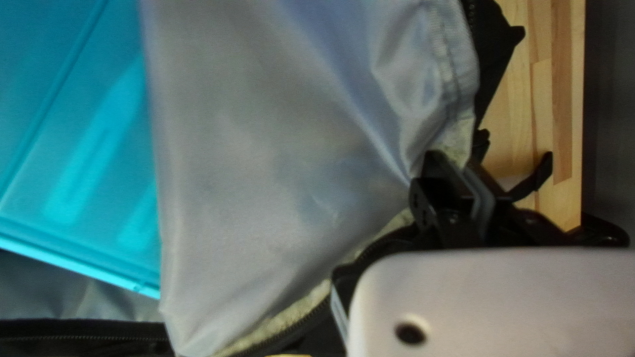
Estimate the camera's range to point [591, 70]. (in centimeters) Close to 39.5 cm.
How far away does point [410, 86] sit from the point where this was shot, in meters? That's 0.137 m.
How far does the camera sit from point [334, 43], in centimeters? About 14.3 cm.
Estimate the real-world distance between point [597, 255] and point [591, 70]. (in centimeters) It comes to 41.9 cm.
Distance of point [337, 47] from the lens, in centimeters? The camera is 14.3 cm from point [337, 47].
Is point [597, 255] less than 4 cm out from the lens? No
